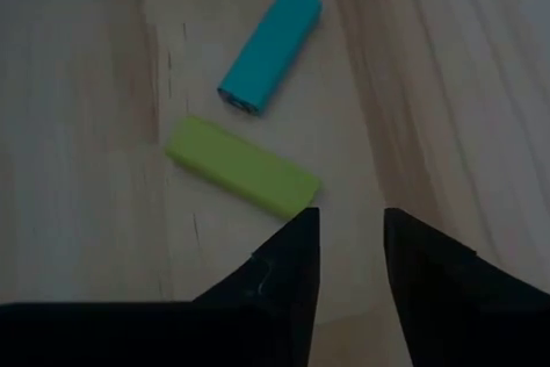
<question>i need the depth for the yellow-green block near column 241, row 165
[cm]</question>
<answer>18.2 cm</answer>
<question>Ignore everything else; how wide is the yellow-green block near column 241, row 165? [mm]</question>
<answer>25 mm</answer>
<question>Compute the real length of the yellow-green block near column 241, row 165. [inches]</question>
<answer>3.0 in</answer>
